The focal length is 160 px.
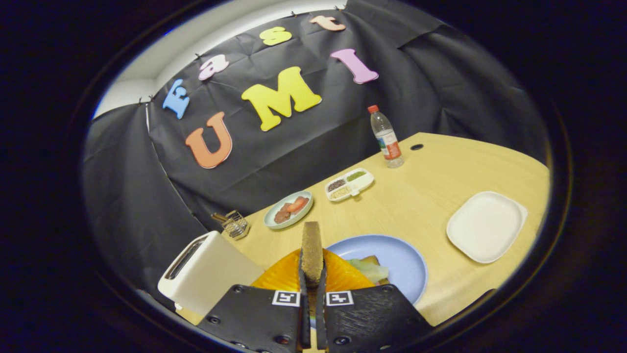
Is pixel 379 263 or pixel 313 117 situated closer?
pixel 379 263

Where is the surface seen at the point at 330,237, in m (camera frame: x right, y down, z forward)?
(0.030, 0.151, 0.341)

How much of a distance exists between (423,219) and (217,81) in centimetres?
118.1

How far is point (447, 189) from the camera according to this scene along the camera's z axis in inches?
10.65

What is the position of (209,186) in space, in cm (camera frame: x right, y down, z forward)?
(-65.0, 4.5, 78.5)

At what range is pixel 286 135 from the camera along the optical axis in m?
0.768

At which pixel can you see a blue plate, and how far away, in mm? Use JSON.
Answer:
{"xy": [402, 259], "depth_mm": 186}

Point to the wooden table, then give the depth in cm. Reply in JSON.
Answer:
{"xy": [421, 196], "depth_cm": 30.9}

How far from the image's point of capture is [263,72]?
25.10 inches

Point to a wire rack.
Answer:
[235, 223]

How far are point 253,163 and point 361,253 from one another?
29.06 inches

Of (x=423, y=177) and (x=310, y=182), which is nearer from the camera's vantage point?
(x=423, y=177)

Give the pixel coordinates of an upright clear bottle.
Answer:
(386, 138)

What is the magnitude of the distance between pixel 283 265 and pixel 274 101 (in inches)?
33.15

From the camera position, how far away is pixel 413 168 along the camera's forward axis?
0.447m

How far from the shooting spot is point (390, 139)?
1.484 ft

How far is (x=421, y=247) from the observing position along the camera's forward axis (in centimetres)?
19.0

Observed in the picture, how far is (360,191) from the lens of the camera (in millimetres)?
487

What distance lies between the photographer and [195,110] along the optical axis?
2.128 ft

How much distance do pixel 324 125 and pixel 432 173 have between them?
0.577 metres

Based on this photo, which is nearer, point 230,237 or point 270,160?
point 230,237
